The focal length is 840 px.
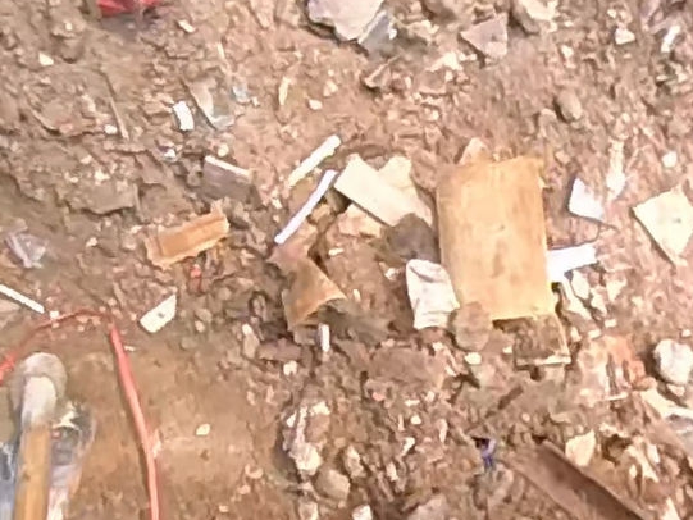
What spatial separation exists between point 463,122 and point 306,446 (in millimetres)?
475

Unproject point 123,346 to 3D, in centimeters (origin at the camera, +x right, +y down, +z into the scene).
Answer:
(-29.9, 11.6, 113.5)

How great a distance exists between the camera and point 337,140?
3.669ft

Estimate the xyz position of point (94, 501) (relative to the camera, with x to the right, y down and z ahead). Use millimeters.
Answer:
(-319, 305, 1078)

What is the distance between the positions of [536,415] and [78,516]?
0.58 m

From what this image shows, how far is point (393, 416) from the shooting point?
3.318ft

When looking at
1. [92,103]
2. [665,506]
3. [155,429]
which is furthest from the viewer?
[155,429]

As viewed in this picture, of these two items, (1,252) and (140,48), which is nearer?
(140,48)

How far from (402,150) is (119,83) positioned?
1.246 ft

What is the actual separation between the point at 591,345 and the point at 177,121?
23.13 inches

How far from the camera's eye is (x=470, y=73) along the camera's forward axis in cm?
112.6

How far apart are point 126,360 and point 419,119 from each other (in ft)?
1.68

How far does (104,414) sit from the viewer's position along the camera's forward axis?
3.682ft

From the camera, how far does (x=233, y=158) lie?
1.08m

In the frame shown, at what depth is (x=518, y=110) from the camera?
112.8 cm

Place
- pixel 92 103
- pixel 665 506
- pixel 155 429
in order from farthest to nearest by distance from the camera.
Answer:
pixel 155 429 > pixel 92 103 > pixel 665 506

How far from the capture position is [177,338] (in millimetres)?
1142

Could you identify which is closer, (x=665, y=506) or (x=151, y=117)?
(x=665, y=506)

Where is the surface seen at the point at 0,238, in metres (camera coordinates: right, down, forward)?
(-0.449, -0.028, 1.090)

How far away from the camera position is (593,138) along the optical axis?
110.8cm

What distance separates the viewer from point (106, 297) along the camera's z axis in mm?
1133

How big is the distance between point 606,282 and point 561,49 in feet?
1.02

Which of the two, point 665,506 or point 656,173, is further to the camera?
point 656,173
